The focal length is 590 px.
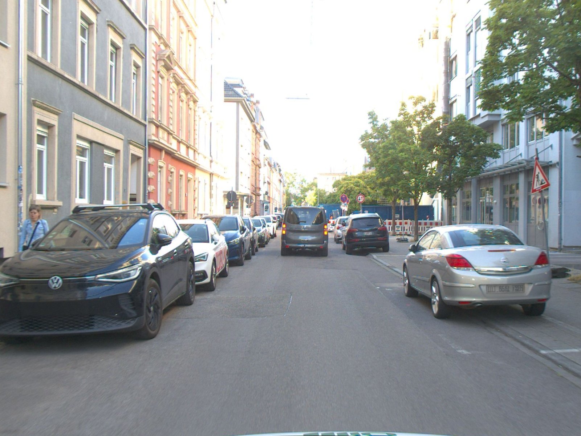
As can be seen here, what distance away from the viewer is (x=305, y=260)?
2013cm

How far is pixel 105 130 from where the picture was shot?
1890cm

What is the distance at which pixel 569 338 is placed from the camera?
732 cm

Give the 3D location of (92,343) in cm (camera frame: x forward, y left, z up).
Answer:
(734, 243, -147)

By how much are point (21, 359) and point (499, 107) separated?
449 inches

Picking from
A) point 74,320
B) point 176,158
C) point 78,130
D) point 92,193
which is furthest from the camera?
point 176,158

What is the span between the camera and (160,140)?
25181 millimetres

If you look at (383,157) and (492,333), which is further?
(383,157)

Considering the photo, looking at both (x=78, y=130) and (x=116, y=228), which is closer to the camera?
(x=116, y=228)

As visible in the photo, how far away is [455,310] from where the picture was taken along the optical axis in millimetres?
8979

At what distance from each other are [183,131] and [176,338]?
25.3 m

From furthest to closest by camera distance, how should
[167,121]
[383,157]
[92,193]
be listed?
[383,157] → [167,121] → [92,193]

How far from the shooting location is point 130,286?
23.1 feet

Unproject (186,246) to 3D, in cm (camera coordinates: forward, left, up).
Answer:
(995, 174, -46)

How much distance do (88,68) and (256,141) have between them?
61450 mm

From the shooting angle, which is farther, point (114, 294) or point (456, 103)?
point (456, 103)

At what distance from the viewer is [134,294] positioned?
7.19 m

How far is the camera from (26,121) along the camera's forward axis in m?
13.3

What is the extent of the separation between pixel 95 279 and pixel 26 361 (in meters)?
1.10

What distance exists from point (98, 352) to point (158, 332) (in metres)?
0.84

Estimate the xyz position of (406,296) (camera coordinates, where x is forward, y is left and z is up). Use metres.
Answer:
(11.51, -2.30, -1.48)

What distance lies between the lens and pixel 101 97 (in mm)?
18268

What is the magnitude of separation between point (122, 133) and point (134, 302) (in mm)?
14865
